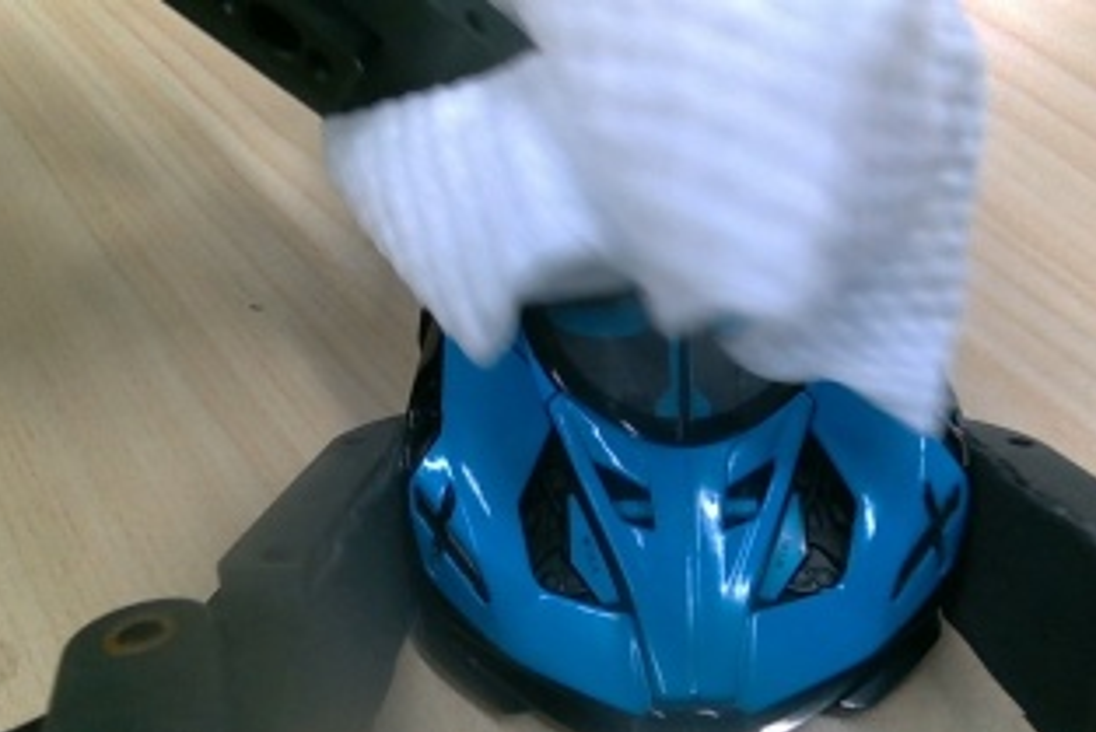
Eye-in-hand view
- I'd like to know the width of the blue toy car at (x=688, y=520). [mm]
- 41 millimeters
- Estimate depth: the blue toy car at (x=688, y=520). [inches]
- 3.0 inches
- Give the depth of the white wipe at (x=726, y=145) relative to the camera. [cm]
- 7.0 centimeters
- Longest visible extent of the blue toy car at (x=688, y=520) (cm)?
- 5.9 centimeters
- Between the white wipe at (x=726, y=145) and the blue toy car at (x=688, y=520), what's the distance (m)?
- 0.036 meters
